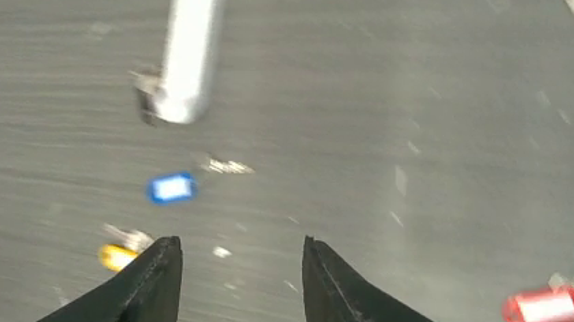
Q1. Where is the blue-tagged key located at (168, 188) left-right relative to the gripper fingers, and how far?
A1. Left by 6.5 cm.

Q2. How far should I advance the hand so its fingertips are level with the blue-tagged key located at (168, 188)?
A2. About 20.9 cm.

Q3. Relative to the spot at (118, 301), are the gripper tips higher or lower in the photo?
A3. Higher.

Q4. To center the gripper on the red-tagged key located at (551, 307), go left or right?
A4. Right.

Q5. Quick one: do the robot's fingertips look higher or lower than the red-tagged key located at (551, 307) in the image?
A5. Higher.

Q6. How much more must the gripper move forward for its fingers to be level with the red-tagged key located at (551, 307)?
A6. About 7.4 cm.

